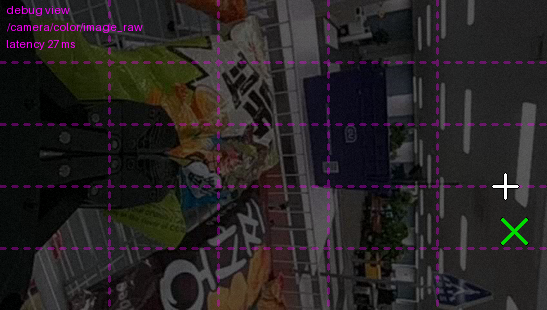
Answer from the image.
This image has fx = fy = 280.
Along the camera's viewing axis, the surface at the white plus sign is 383 cm out.
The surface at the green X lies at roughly 363 cm from the camera.
